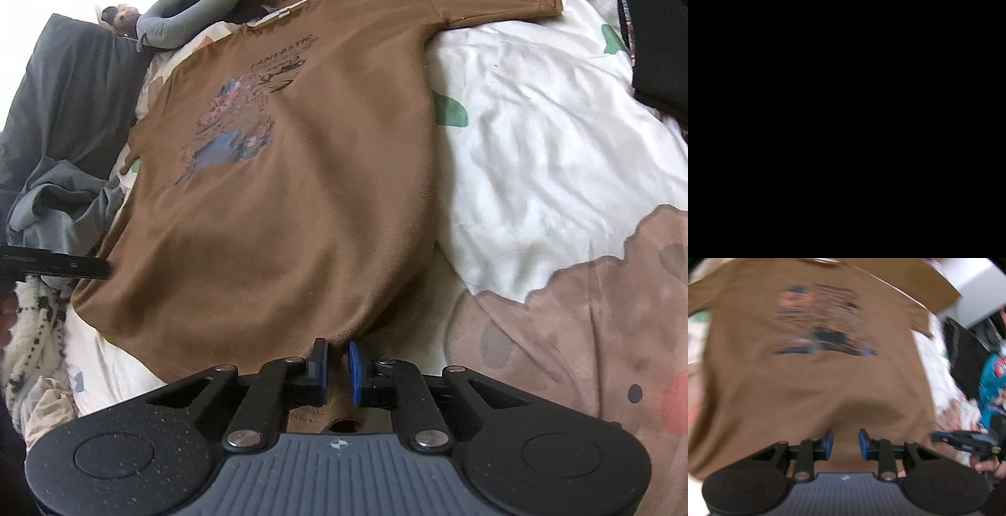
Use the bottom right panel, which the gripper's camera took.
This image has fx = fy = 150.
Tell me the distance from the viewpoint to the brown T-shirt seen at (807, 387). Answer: Around 0.22 m
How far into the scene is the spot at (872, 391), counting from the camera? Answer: Around 0.26 m
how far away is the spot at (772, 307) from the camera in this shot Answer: Around 0.24 m
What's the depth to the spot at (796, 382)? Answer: Around 0.21 m
